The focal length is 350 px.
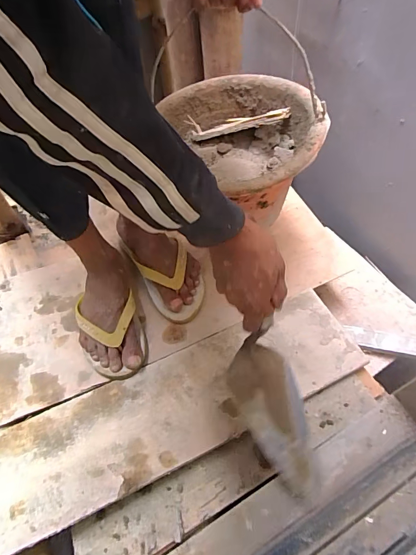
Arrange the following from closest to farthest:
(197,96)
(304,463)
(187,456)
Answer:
(304,463) < (187,456) < (197,96)

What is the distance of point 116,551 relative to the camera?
479 mm

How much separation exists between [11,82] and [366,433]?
46.4 centimetres

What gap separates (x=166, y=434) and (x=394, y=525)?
29.2 centimetres

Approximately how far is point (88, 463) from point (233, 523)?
0.741 ft

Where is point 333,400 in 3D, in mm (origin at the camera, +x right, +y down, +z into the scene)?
(186, 182, 533)

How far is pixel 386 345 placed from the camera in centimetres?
64.0

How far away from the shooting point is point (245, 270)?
1.164 feet

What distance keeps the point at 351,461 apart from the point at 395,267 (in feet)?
1.454

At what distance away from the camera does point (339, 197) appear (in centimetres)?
74.3

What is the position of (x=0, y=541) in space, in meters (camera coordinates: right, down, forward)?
(-0.254, 0.322, 0.451)

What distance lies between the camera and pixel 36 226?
719 millimetres

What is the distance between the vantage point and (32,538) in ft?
1.481

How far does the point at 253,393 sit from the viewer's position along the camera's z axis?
0.405 meters

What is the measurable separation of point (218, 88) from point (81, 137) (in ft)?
1.291

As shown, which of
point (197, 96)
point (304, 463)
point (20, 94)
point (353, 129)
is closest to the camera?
point (20, 94)

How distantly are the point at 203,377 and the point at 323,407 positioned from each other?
0.184 metres

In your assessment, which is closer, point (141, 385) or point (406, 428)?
point (406, 428)

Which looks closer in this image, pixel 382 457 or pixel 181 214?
pixel 181 214

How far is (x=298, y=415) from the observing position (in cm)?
42.0

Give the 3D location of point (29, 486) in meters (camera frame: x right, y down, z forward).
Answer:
(-0.237, 0.276, 0.486)

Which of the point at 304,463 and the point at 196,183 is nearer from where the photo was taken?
the point at 196,183

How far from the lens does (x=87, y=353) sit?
0.583 m
